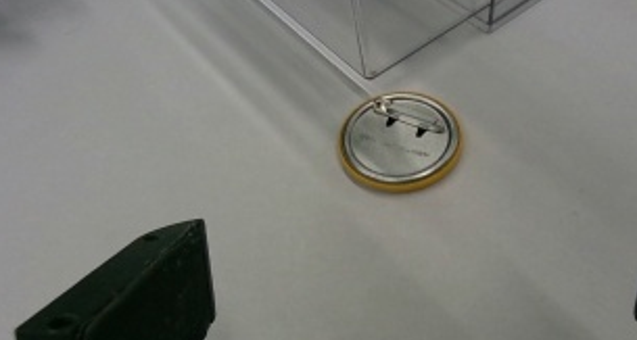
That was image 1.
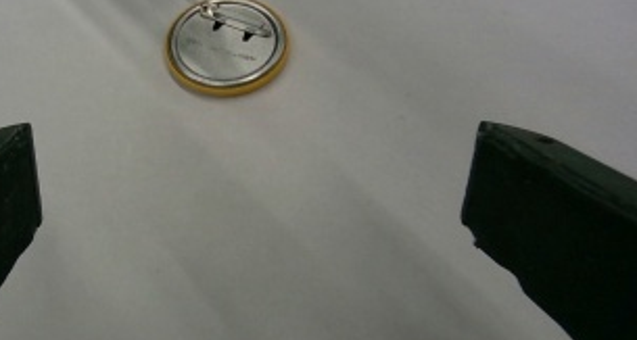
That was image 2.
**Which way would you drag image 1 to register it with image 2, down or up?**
up

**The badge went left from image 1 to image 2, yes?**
yes

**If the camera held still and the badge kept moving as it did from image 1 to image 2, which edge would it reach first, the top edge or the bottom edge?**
the top edge

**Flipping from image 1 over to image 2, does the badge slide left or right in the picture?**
left

